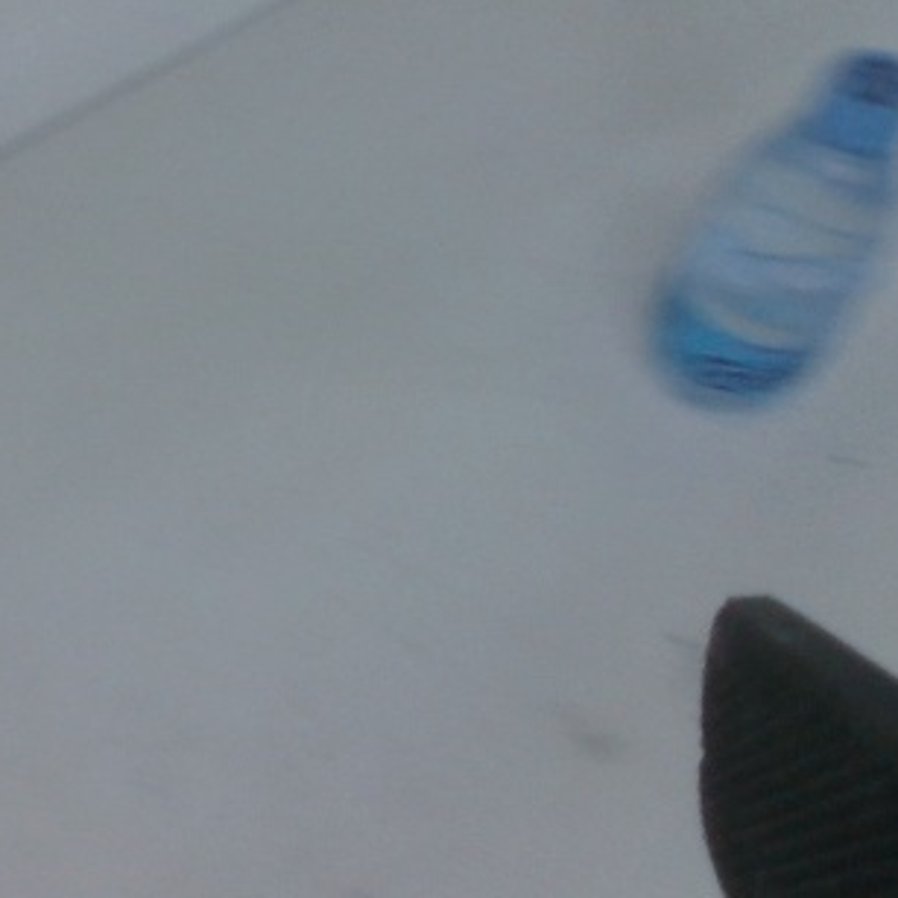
Judging by the image, how wide do you think the bottle is (metres)?
0.060 metres wide.
